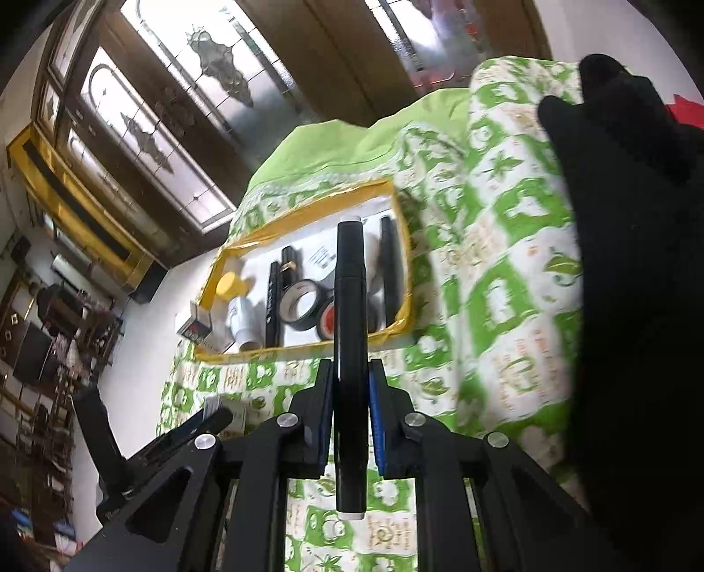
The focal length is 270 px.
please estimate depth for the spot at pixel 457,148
Roughly 0.296 meters
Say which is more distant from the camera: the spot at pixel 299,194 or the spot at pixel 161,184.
The spot at pixel 161,184
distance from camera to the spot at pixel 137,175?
Roughly 1.377 meters
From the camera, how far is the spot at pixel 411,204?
Roughly 0.309 meters
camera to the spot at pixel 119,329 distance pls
Roughly 2.406 meters
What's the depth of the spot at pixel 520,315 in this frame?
Roughly 0.104 meters
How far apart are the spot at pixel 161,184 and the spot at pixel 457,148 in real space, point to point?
Roughly 1.969 meters
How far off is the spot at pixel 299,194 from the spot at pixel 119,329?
Roughly 3.472 meters
